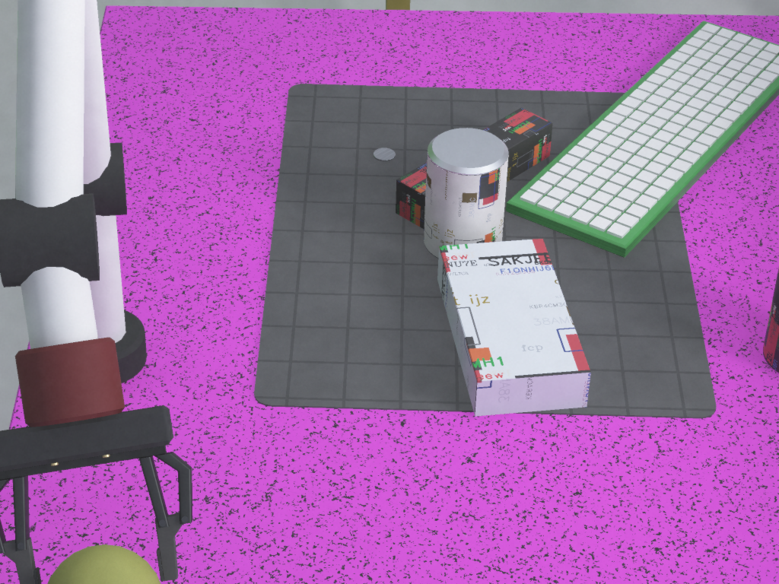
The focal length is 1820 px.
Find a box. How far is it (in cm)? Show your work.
Position in the image: (512, 328)
Edge pixels: (455, 342), (568, 311)
Apparent size = √((568 - 455)² + (342 - 311)²) = 117 px
Physical size ≈ 10.2 cm
Depth = focal length · physical size / apparent size = 1820 · 10.2 / 117 = 158.7 cm
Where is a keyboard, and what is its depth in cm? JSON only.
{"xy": [654, 141], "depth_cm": 184.1}
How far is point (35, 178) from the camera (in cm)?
119.5
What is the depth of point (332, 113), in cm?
189.9
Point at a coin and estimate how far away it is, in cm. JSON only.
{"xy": [384, 154], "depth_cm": 183.7}
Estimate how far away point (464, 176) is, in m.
1.63
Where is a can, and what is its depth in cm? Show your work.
Position in the image: (465, 188)
Edge pixels: (464, 244), (469, 127)
Apparent size = √((469 - 464)² + (244 - 127)²) = 117 px
Physical size ≈ 10.7 cm
Depth = focal length · physical size / apparent size = 1820 · 10.7 / 117 = 166.4 cm
